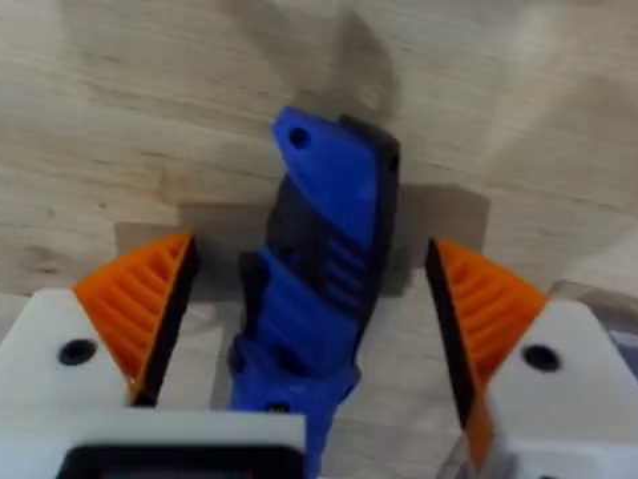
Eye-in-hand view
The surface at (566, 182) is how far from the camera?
20.6 centimetres
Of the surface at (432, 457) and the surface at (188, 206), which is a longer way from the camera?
the surface at (432, 457)
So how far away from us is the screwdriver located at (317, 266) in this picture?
17.3 centimetres
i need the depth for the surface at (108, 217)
19.5 centimetres
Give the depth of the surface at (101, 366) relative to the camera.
12.9 centimetres
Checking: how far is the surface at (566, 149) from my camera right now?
19.9 centimetres
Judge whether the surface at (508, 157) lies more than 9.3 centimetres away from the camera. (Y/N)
Y
